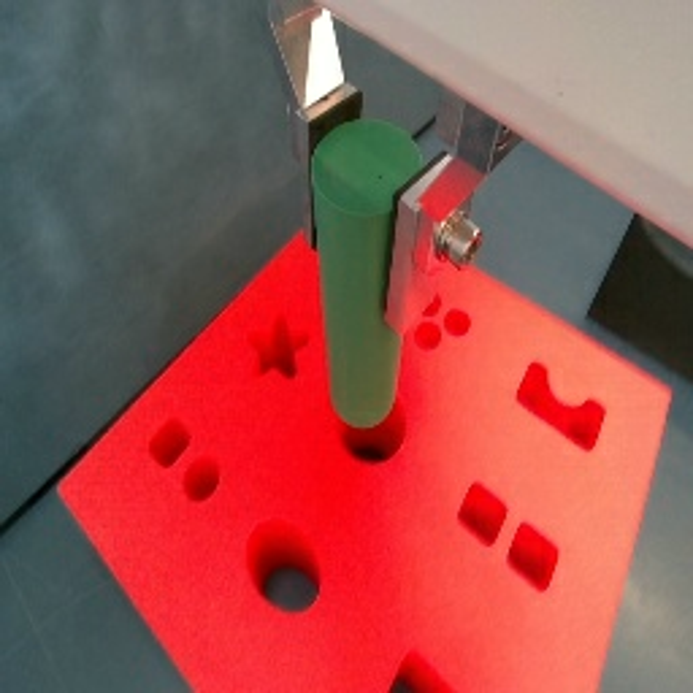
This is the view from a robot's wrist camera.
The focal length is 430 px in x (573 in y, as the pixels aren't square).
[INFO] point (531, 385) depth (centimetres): 24.6
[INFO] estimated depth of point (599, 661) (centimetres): 16.7
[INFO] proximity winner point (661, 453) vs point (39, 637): point (39, 637)
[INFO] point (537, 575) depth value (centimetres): 19.8
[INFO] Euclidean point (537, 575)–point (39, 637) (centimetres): 25.4
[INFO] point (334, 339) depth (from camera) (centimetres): 15.9
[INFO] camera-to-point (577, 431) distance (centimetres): 23.3
